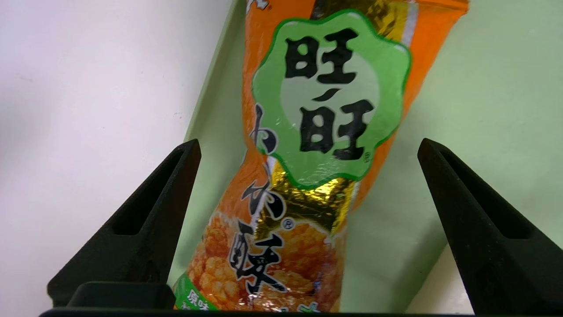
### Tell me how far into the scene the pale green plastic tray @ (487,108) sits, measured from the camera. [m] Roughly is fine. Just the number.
0.14

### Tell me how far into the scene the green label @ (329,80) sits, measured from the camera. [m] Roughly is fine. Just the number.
0.11

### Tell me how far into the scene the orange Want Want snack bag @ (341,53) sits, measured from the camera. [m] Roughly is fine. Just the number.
0.12

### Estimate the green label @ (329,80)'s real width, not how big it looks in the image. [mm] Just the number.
62

